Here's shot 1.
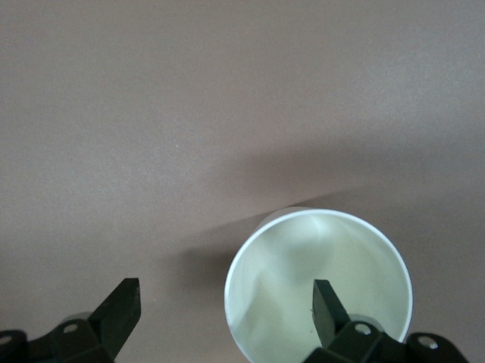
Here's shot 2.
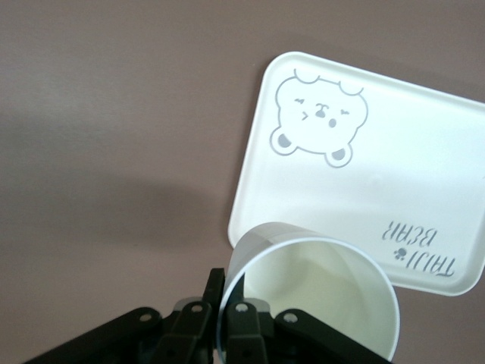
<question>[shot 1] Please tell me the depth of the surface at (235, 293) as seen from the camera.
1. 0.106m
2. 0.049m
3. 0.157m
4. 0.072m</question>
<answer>3. 0.157m</answer>
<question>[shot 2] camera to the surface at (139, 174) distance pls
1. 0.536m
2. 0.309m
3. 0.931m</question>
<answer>2. 0.309m</answer>
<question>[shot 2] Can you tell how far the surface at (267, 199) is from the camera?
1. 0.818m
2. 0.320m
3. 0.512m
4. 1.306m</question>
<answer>2. 0.320m</answer>
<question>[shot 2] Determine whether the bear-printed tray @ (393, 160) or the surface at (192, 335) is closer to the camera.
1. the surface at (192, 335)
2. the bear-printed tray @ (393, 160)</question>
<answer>1. the surface at (192, 335)</answer>
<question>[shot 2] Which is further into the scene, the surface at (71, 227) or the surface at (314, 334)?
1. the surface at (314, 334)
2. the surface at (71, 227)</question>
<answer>2. the surface at (71, 227)</answer>
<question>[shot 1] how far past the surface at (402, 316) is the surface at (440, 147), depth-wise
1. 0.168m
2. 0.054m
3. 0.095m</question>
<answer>2. 0.054m</answer>
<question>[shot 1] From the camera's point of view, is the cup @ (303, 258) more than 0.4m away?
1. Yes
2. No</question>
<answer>2. No</answer>
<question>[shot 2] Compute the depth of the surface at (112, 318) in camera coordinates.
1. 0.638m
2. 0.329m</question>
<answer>2. 0.329m</answer>
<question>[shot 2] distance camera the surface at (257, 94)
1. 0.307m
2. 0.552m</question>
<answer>1. 0.307m</answer>
